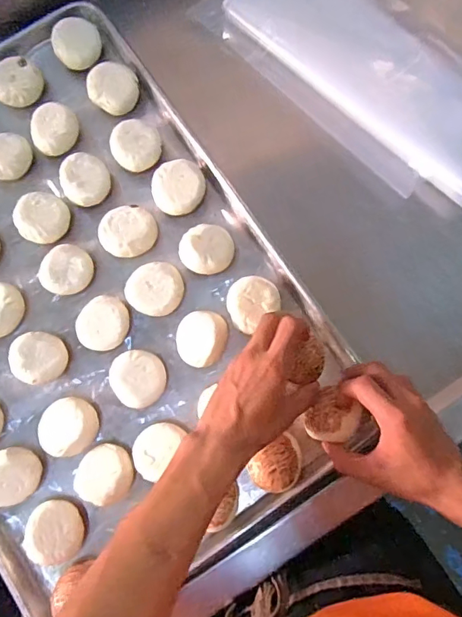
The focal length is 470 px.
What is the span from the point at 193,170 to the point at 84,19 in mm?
229

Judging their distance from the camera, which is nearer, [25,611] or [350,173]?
[25,611]

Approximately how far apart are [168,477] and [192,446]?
0.110 feet

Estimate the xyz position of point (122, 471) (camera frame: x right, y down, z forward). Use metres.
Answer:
(-0.107, 0.161, 0.465)

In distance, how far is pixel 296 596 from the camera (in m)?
0.416

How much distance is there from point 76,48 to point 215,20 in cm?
16.9

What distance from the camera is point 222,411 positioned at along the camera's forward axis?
397 mm

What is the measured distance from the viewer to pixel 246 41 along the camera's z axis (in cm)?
57.0

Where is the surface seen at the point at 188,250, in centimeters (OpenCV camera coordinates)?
(-4.5, -6.1, 49.6)

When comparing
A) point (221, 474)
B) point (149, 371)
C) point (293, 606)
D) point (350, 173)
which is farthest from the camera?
point (350, 173)

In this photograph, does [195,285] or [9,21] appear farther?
[9,21]

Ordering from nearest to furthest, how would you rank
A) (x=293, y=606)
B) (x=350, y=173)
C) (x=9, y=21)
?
(x=293, y=606)
(x=350, y=173)
(x=9, y=21)

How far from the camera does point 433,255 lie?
526 mm

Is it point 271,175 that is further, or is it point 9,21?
point 9,21

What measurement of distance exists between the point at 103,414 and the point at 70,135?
317 millimetres

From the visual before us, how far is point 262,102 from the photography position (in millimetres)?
560

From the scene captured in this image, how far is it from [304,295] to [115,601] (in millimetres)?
318

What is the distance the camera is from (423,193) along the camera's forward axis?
52.7 centimetres

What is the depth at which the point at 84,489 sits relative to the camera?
46.5cm

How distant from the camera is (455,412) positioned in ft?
1.603

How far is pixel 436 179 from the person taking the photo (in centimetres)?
53.1

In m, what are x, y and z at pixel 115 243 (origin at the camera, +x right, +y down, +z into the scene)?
(-0.123, -0.069, 0.501)

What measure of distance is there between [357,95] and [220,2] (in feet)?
0.657
